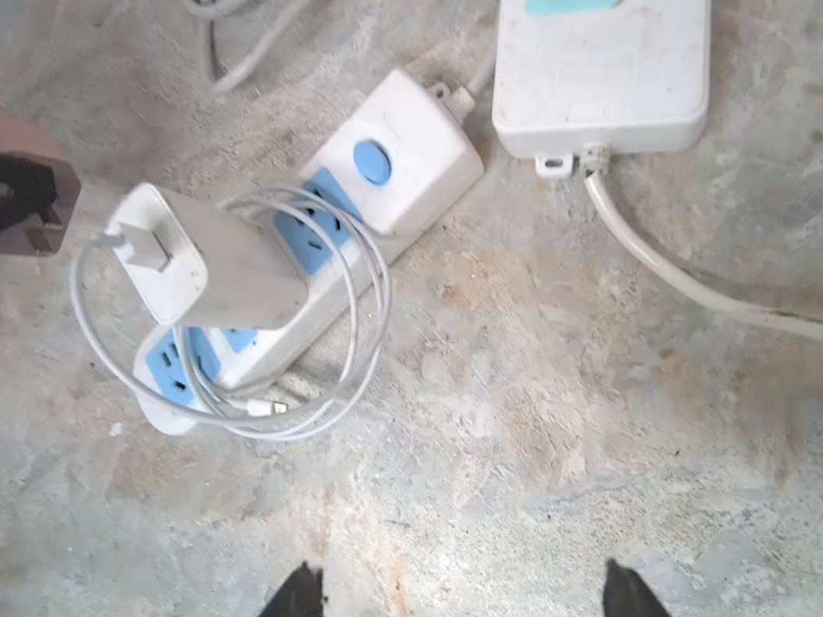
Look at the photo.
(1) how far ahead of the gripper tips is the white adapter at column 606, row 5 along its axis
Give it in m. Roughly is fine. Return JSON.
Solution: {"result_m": 0.16}
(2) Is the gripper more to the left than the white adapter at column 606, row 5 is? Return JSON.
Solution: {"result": true}
